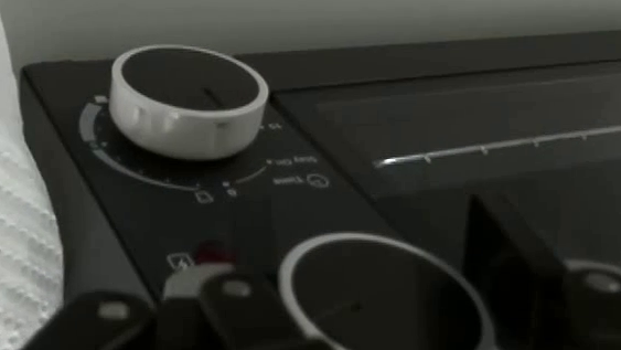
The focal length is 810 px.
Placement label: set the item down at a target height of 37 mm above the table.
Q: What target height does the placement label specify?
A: The placement label specifies a target height of 37 mm above the table.
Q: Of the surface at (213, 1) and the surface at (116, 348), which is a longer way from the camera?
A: the surface at (213, 1)
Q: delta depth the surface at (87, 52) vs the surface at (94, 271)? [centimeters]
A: 8.4 centimeters
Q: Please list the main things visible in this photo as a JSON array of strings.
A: ["dark appliance with printed markings", "round knob with a pale rim and dark top", "second round knob, partly in view", "dark gripper parts", "white textured material at the left edge"]
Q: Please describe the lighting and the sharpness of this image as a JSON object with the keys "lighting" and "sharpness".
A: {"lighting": "dim", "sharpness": "somewhat blurry"}
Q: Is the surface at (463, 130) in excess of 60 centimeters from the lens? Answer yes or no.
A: no
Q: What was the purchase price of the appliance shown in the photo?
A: The purchase price of the appliance cannot be determined from the photo.
